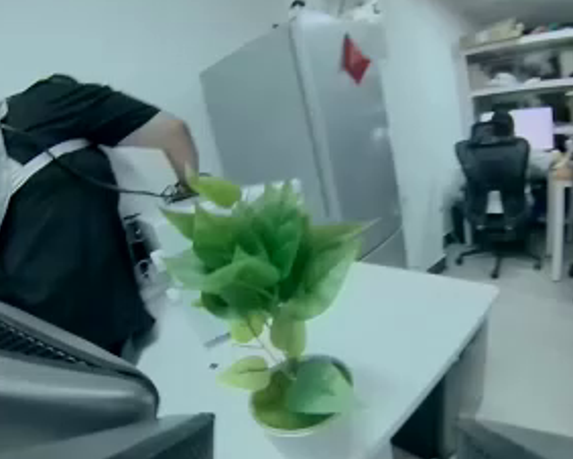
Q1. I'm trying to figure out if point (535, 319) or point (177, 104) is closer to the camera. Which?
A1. Point (177, 104)

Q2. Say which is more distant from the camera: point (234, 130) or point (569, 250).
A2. Point (569, 250)

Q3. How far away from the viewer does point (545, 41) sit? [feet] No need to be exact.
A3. 7 ft

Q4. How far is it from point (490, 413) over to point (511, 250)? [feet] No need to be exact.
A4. 6 ft

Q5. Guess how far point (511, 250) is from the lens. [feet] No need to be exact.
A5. 7 ft

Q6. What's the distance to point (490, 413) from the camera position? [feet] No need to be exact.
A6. 3 ft

